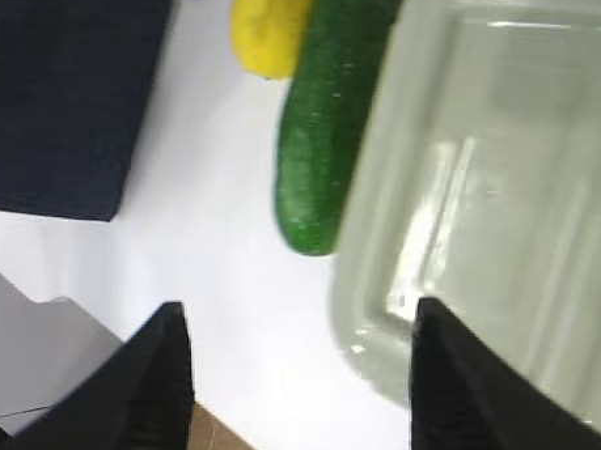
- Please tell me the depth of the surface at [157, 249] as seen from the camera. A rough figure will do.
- 40 centimetres
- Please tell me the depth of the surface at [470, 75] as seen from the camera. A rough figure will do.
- 18 centimetres
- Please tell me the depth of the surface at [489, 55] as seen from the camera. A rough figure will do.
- 18 centimetres
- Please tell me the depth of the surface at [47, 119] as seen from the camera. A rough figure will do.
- 36 centimetres
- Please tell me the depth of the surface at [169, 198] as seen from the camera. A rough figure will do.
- 39 centimetres
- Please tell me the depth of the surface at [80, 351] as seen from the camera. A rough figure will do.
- 150 centimetres
